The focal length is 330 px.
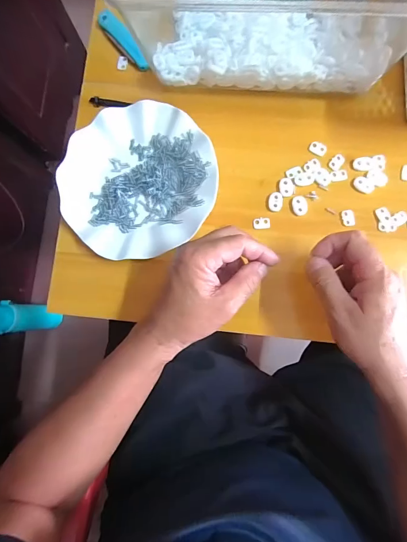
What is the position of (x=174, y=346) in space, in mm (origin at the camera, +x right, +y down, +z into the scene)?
(-26, 68, 293)

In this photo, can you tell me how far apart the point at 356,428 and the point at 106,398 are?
330 mm

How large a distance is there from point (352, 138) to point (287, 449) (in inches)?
15.02

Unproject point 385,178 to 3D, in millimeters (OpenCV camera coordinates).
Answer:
(210, -107, 377)

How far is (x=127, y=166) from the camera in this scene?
15.91 inches

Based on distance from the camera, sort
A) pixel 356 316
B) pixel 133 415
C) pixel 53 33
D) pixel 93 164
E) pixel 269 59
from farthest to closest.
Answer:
pixel 53 33, pixel 93 164, pixel 269 59, pixel 133 415, pixel 356 316

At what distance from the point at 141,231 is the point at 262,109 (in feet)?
0.70

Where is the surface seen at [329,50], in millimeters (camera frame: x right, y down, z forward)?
(143, -252, 372)

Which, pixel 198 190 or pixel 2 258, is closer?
pixel 198 190

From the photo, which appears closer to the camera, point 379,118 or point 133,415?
point 133,415

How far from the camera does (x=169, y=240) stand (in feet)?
1.22

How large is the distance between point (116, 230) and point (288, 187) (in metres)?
0.21

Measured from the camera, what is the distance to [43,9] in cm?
72.8

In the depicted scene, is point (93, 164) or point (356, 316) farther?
point (93, 164)

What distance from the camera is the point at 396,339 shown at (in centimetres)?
27.2

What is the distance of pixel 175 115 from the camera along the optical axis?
1.273ft

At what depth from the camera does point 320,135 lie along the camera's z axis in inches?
15.40

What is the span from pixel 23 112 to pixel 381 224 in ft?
2.48

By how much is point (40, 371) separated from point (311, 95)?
890 mm

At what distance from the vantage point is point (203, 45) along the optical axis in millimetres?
393

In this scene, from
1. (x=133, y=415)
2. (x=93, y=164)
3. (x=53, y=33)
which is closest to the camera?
(x=133, y=415)

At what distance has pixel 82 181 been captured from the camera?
39.6cm

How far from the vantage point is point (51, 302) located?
15.04 inches
